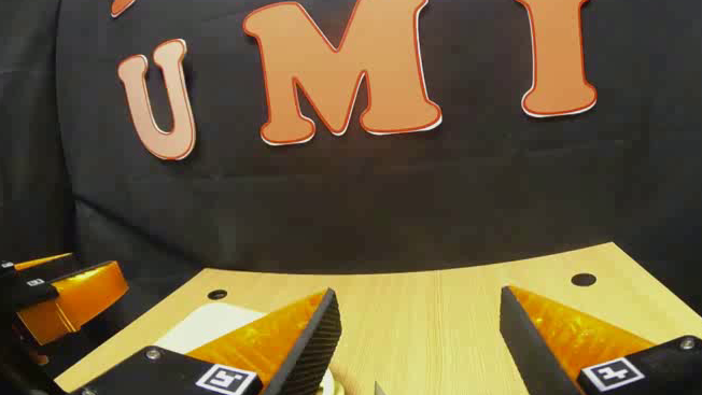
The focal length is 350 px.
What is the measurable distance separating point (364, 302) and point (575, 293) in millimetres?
421

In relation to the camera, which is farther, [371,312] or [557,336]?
[371,312]

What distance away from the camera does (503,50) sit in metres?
0.507

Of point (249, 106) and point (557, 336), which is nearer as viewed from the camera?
point (557, 336)

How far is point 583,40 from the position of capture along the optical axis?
0.460 m

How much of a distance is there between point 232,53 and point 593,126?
2.421ft

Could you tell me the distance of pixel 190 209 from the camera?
834mm

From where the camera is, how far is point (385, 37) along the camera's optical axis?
21.15 inches

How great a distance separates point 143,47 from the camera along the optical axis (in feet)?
2.121

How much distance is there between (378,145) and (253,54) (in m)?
0.320

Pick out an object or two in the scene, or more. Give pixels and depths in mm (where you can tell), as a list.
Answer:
- suitcase (204, 325)
- table (419, 325): 590 mm

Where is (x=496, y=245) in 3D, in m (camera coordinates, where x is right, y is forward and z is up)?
(0.312, 0.707, -0.130)

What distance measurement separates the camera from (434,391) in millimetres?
422

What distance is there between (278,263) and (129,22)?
78.0 centimetres

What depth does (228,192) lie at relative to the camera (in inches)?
30.64

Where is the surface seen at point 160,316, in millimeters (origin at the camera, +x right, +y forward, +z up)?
(-470, 707, -346)

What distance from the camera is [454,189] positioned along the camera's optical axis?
0.660m

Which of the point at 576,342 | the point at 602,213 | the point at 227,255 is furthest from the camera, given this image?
the point at 227,255
